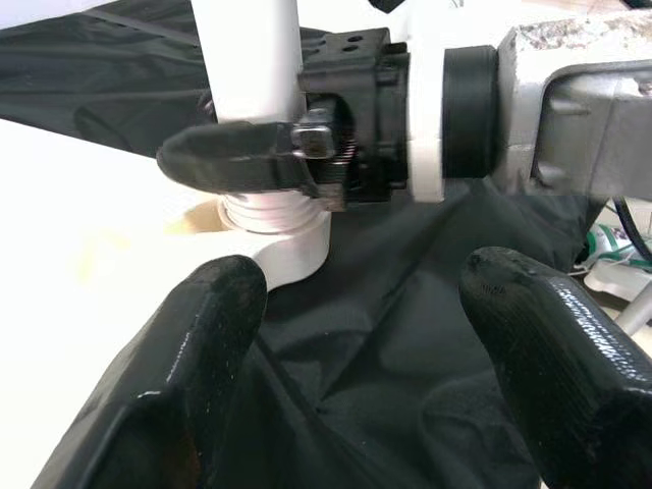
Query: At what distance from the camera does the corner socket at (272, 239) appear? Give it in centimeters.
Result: 18.5 cm
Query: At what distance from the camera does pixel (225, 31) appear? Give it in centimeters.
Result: 13.4 cm
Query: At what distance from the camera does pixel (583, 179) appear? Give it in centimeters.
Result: 12.3 cm
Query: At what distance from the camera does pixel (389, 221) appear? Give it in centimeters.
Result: 24.0 cm
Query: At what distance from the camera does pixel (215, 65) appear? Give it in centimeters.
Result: 14.1 cm
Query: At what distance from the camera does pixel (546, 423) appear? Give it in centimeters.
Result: 6.5 cm
